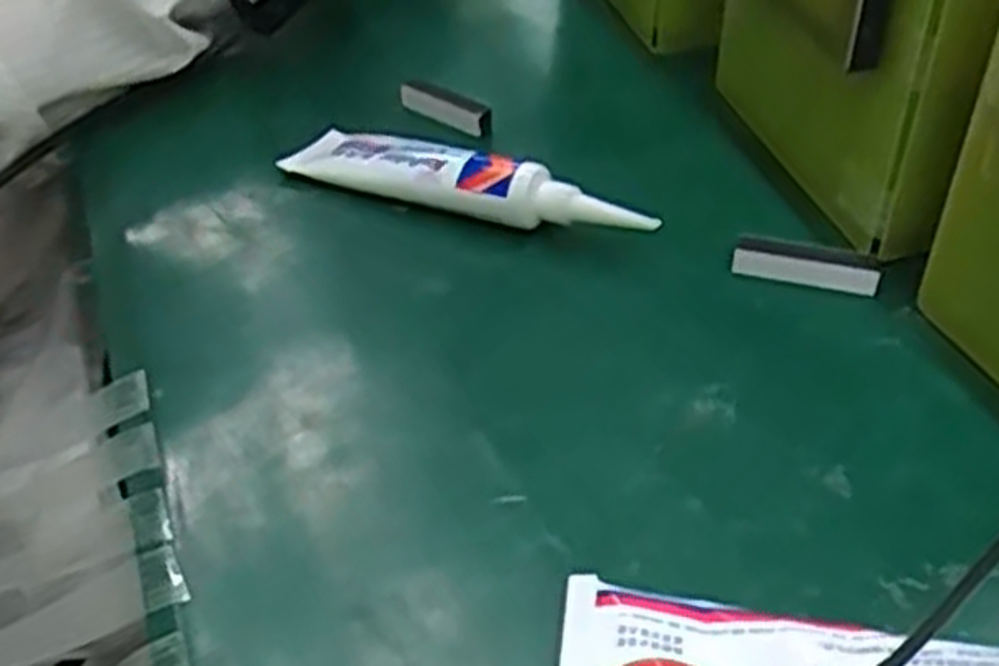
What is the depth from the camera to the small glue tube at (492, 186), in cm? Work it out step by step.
Opposite edges: (293, 152), (662, 224)
True size parallel to the image plane ~ 14.9 cm
Size in the image = sqrt((662 - 293)**2 + (224 - 152)**2) = 376 px
Focal length ~ 1120 px
Depth = focal length * true size / size in the image = 1120 * 14.9 / 376 = 44.4 cm
